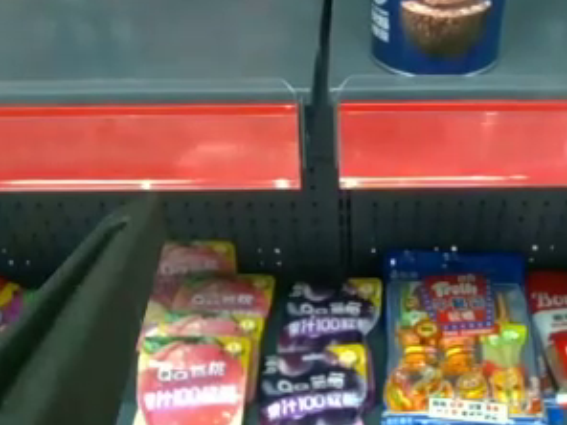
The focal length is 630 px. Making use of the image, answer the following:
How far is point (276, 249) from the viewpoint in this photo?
750 millimetres

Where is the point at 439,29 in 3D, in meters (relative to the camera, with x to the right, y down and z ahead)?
(0.070, -0.081, 0.275)

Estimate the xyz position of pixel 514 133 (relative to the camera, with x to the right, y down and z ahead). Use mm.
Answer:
(105, -36, 273)

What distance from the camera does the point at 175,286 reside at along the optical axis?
0.750m

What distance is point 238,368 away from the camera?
622 mm

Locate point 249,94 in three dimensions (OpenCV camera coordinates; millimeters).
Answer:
(-14, -52, 286)

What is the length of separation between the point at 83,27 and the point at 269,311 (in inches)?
16.00

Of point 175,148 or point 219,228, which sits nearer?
point 175,148

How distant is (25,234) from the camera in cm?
76.4

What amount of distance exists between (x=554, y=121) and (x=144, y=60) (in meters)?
0.200

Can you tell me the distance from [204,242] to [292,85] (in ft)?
1.565

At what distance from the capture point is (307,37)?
13.26 inches

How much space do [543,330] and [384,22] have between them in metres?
0.462

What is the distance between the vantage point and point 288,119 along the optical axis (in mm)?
285

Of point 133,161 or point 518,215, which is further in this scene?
point 518,215

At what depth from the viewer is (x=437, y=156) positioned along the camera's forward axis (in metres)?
0.280

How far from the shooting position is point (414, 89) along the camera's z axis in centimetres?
27.7

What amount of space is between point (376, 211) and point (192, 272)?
0.766 ft

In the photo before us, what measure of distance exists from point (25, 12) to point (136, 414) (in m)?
0.388

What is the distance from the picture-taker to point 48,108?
11.99 inches
